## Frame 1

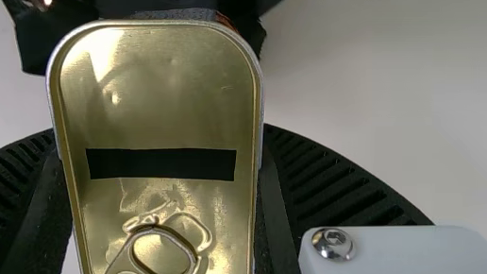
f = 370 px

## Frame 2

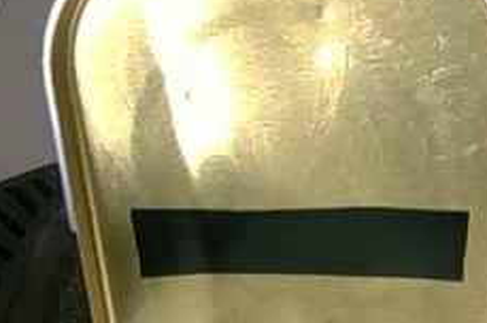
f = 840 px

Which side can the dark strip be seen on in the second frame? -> right
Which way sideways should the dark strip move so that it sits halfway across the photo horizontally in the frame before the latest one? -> right
